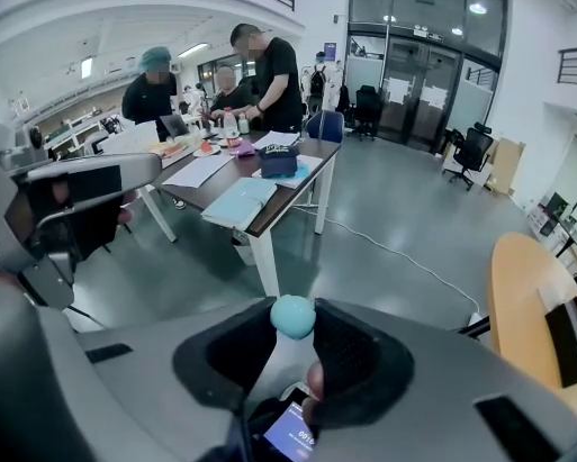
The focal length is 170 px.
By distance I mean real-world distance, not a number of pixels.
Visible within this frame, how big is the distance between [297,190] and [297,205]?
1137 millimetres

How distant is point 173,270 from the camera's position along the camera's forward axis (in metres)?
1.211

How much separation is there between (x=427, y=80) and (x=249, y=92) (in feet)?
12.045

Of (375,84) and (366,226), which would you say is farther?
(375,84)

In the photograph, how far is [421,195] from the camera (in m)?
1.857

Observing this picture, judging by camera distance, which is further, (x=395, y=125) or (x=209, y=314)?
(x=395, y=125)

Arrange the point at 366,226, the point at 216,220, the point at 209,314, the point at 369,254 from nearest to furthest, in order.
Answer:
the point at 209,314, the point at 216,220, the point at 369,254, the point at 366,226

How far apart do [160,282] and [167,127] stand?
112.9 cm

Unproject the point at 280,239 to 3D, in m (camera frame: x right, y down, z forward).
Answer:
(-0.066, 0.075, 1.408)

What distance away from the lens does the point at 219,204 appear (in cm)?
47.5

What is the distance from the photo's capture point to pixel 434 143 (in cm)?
277.7

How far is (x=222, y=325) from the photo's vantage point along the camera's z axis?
0.073m

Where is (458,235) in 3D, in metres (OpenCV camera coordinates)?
(1.856, 0.098, 1.369)

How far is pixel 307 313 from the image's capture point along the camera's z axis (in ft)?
0.331

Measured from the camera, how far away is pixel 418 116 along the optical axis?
8.398ft

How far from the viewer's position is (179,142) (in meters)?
0.773

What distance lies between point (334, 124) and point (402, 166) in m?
1.749

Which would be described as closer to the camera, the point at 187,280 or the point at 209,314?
the point at 209,314

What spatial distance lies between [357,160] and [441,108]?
2.513 m

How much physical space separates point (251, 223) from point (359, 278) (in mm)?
1001

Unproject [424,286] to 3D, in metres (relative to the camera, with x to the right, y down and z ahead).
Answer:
(1.032, 0.451, 1.062)

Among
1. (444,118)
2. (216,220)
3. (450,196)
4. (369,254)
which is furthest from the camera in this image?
(444,118)

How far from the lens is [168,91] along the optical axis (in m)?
0.897
